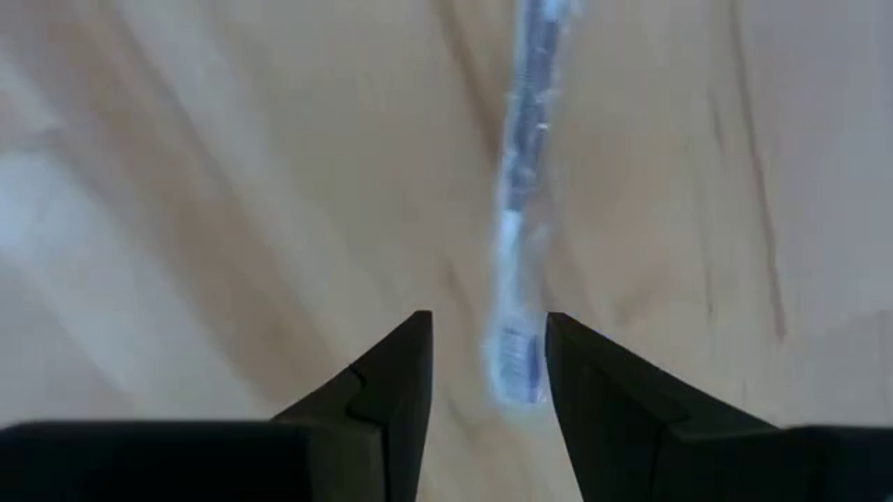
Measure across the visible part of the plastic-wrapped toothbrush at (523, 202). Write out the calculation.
Actual size: about 1.6 cm
Opposite edges: (496, 201), (549, 204)
Size in the image = sqrt((549 - 496)^2 + (204 - 201)^2) = 53 px
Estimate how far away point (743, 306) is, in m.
0.15
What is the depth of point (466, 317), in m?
0.15
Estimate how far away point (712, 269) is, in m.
0.15
